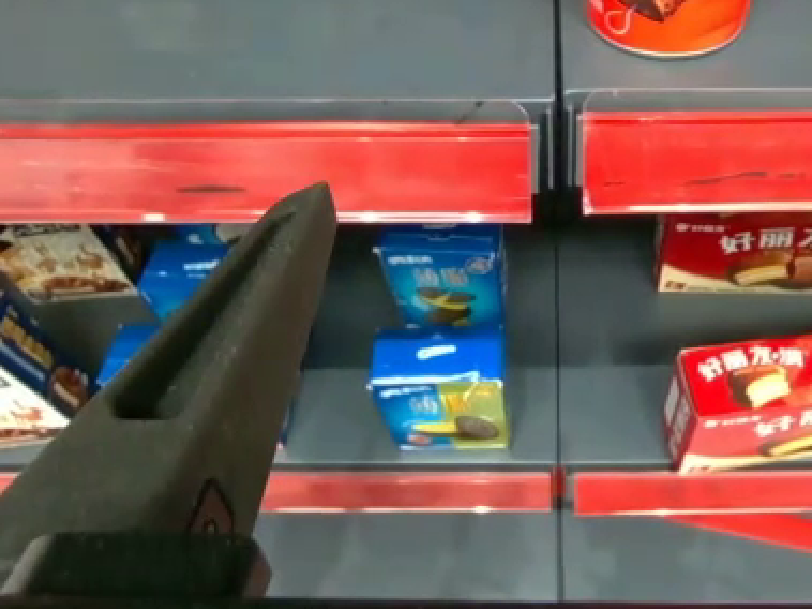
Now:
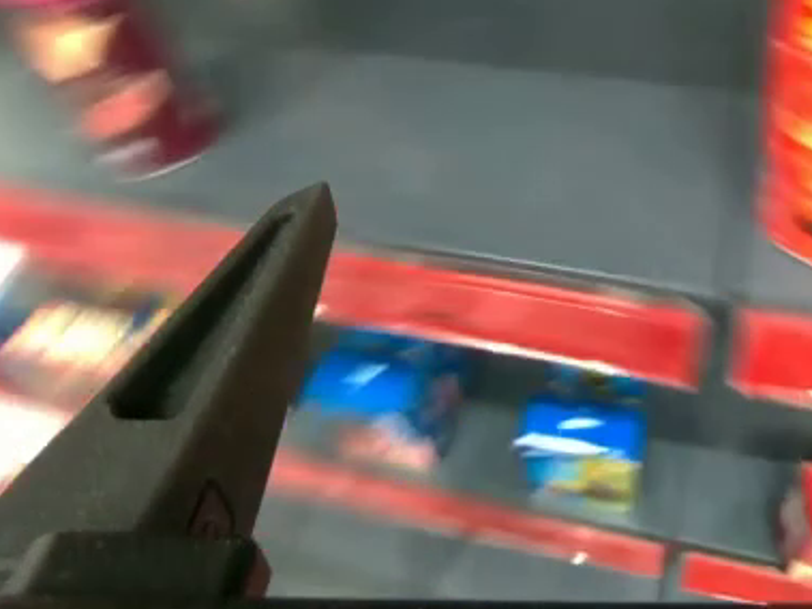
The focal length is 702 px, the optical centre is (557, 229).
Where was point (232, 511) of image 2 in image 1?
on the gripper
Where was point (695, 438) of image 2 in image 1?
[566, 356]
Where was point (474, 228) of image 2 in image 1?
[238, 74]
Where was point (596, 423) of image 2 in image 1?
[452, 349]
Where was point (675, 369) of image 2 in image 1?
[511, 200]
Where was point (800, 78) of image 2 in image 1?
out of view
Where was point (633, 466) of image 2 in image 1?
[500, 387]
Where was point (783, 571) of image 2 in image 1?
[674, 470]
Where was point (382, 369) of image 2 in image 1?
hidden
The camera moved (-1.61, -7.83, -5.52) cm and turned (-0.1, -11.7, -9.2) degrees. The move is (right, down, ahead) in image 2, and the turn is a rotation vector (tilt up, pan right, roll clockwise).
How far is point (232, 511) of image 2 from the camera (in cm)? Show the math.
Same point in image 1: it moves with the camera, so can't triangulate
Estimated depth: about 8.4 cm
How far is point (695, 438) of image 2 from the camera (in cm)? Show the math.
Same point in image 1: (566, 356)
Lens distortion: small
Without the rotation = (566, 356) rotated by (0.1, 11.7, 9.2) degrees = (690, 369)
Parallax in y = 369 - 438 = -69 px
Pixels from centre = 369 - 229 = 140 px
Depth = (focal length * move down - pixels from centre * move ahead) / parallax = (702 * (-7.83) - 140 * (-5.52)) / (-69) = (-5496.66 - (-772.8)) / (-69) = -4723.86 / (-69) = 68.5 cm
